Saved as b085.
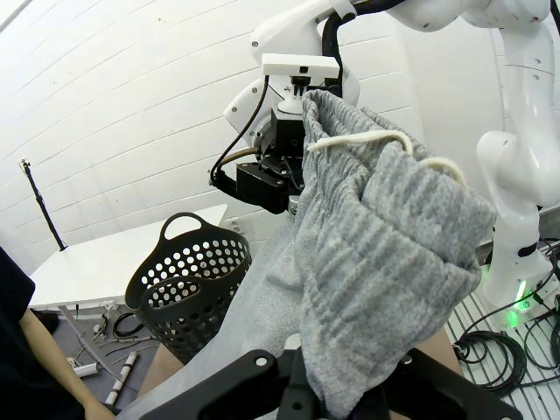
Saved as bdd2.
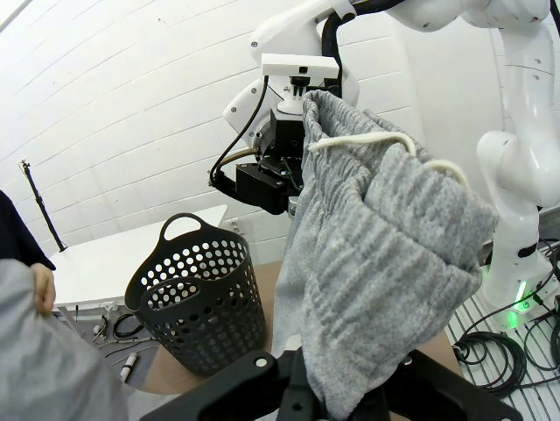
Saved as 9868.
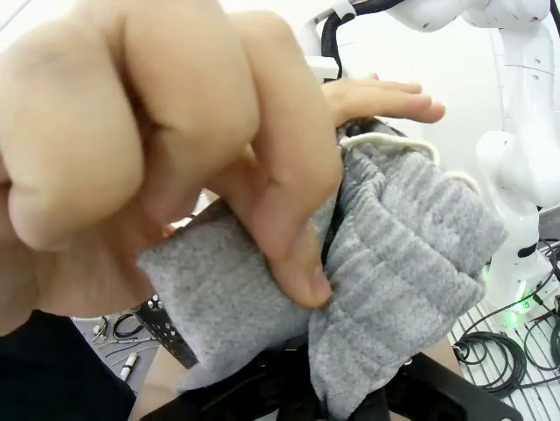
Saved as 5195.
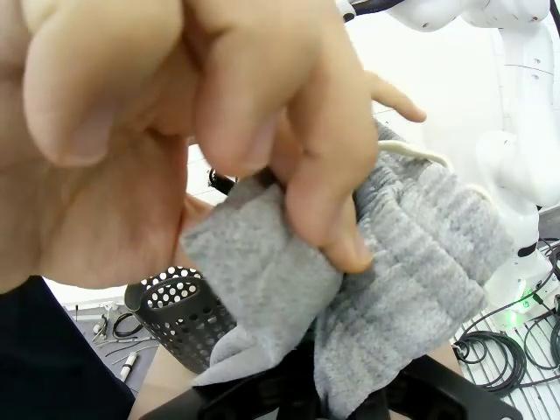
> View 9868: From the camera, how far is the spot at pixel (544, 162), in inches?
Around 15.9 inches.
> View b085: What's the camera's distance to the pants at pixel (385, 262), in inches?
Roughly 3.0 inches from the viewpoint.
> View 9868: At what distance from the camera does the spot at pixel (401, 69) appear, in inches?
Its depth is about 59.0 inches.
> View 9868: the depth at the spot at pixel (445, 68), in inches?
The spot at pixel (445, 68) sits about 56.6 inches away.
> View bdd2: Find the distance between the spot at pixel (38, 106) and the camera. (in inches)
It's roughly 62.4 inches from the lens.
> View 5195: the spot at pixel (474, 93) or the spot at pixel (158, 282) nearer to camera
The closer one is the spot at pixel (158, 282).
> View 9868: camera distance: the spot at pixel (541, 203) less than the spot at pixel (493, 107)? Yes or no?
yes
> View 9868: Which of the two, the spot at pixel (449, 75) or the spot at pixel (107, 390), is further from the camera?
The spot at pixel (449, 75) is the farther one.
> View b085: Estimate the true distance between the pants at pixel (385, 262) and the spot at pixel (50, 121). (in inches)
Roughly 89.7 inches.
